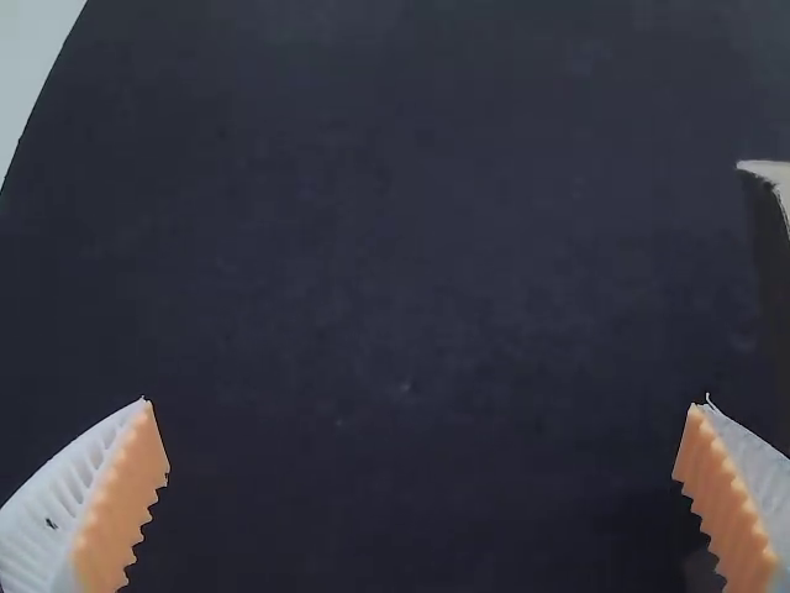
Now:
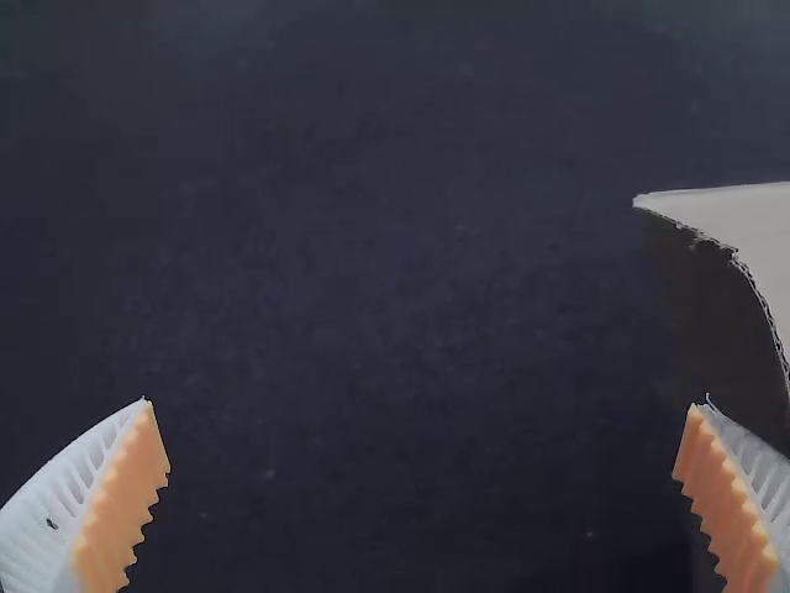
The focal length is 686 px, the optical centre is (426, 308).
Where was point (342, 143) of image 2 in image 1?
[471, 115]
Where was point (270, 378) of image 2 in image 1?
[408, 306]
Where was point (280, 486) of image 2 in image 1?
[414, 398]
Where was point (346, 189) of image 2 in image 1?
[476, 154]
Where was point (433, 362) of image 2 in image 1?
[552, 303]
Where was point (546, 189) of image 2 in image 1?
[646, 171]
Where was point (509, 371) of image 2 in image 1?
[615, 316]
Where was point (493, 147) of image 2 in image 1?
[601, 132]
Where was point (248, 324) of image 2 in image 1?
[388, 259]
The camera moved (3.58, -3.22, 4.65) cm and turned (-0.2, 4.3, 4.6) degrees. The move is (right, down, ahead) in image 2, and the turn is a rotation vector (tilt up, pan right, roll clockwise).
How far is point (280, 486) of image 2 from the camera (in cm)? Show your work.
Match in image 1: (414, 398)
Lens distortion: too large to triangulate
Depth ≈ 27.7 cm
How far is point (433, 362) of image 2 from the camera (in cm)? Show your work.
Match in image 1: (552, 303)
Lens distortion: small
With the camera's turn undone = (552, 303) rotated by (0.2, -4.3, -4.6) degrees = (499, 293)
Shift in y = 293 − 362 = -69 px
Pixels from centre = 293 − 308 = -15 px
Depth = (focal length × move down − pixels from centre × move ahead) / shift = (686 × (-3.22) − (-15) × 4.65) / (-69) = (-2208.92 − (-69.75)) / (-69) = -2139.17 / (-69) = 31.0 cm
